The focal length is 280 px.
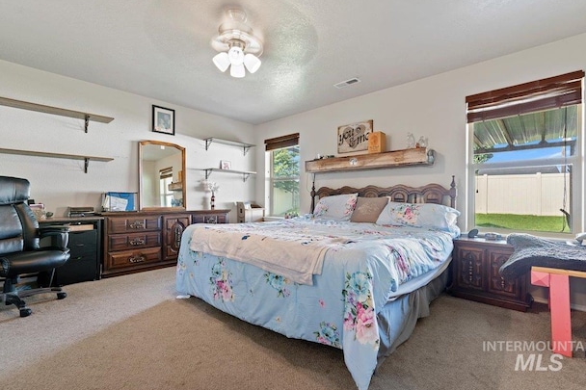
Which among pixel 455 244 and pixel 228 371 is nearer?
pixel 228 371

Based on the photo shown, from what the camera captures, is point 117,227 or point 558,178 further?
point 117,227

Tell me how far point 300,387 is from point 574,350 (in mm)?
1837

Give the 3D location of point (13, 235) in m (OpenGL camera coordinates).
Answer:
(-2.72, -0.39, -2.69)

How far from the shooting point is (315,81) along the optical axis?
352cm

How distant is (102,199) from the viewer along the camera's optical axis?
375 centimetres

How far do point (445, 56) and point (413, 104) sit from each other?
0.70 m

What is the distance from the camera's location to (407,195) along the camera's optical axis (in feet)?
11.6

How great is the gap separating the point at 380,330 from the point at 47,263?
2.85 m

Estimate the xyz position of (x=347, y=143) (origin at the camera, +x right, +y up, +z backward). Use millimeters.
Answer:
(830, 777, -4196)

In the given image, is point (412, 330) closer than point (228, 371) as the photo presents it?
No

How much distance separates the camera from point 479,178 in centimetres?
315

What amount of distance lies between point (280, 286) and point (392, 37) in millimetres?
2399

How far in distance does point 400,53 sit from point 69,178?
4208 millimetres

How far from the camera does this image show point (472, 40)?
2.60m

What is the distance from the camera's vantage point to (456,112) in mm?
3216

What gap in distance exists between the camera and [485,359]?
169 centimetres

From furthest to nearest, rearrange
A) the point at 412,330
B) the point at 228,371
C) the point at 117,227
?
the point at 117,227, the point at 412,330, the point at 228,371

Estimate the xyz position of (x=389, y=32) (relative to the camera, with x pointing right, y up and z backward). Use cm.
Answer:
(87, 145, -246)

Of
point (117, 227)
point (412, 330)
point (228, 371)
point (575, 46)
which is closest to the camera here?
point (228, 371)

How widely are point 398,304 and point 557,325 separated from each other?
1007 millimetres

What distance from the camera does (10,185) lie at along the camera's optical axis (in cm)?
276

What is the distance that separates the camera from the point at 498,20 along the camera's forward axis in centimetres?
229
